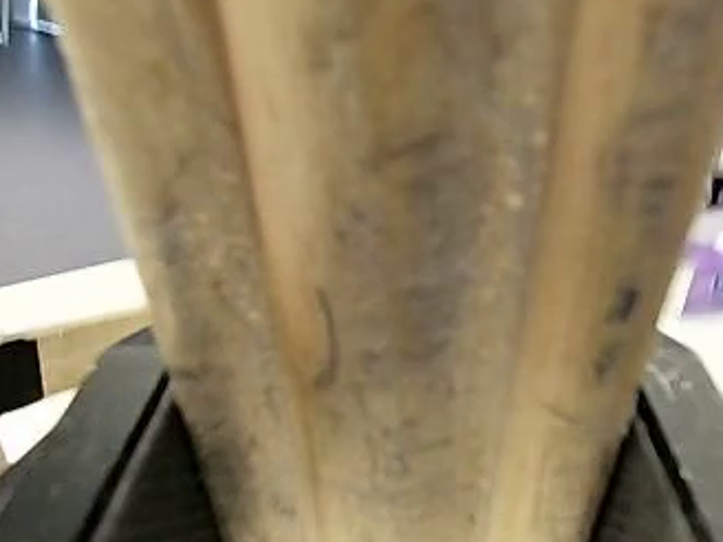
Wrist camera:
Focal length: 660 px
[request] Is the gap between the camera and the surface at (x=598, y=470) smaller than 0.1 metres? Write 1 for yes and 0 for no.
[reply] 1
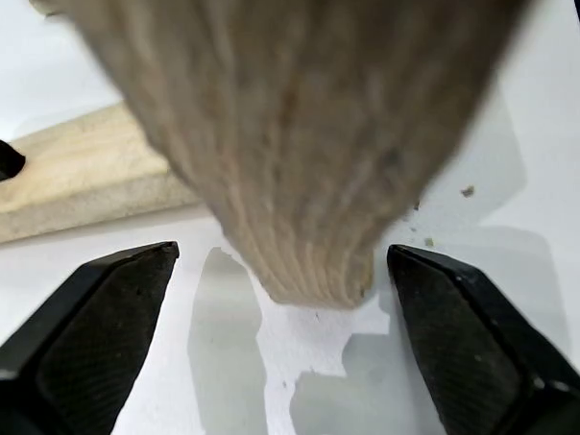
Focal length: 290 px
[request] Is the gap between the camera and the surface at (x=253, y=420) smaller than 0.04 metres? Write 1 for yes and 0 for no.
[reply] 0
